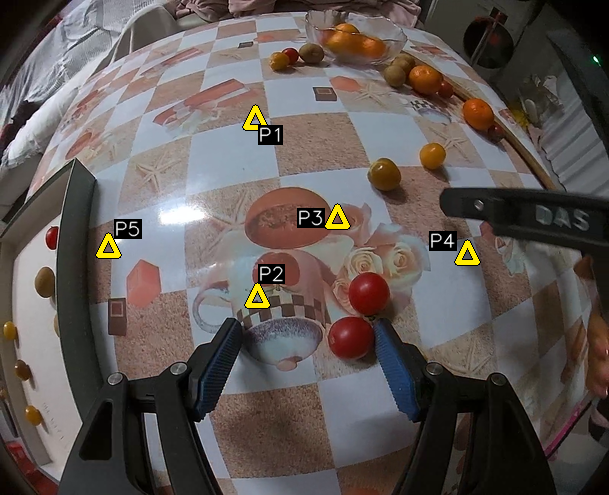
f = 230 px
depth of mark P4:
141 mm
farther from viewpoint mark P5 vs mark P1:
Mark P1
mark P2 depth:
127 mm
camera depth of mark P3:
143 mm
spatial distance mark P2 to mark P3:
67 mm
